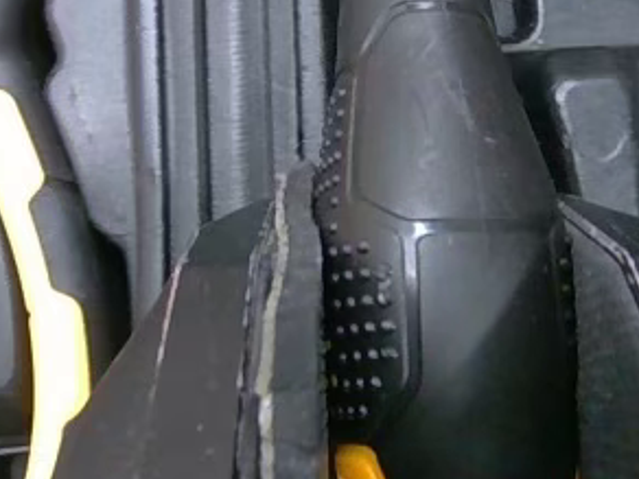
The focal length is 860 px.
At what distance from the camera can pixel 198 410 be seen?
0.062 meters

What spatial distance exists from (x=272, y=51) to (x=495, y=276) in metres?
0.049

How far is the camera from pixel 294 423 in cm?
6.2

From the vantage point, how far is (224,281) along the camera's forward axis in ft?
0.241

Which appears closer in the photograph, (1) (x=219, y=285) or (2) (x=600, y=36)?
(1) (x=219, y=285)

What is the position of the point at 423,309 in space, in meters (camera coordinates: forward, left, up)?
(0.077, -0.009, -0.006)

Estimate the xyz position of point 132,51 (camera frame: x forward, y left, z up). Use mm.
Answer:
(111, 24, 24)

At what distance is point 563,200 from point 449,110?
0.053 ft

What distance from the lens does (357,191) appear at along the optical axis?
0.270 feet

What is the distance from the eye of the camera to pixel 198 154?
11.0cm

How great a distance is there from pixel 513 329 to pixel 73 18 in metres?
0.071

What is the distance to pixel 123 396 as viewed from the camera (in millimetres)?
63

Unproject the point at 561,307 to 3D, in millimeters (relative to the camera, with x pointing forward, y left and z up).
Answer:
(80, -23, -6)

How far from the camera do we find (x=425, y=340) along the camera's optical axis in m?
0.076

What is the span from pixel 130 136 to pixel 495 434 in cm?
6.1

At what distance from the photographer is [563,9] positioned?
0.390 ft

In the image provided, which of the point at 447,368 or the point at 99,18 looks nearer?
the point at 447,368

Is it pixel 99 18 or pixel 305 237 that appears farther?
pixel 99 18

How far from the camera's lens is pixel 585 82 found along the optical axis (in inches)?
4.34

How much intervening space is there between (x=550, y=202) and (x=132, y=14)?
0.199ft
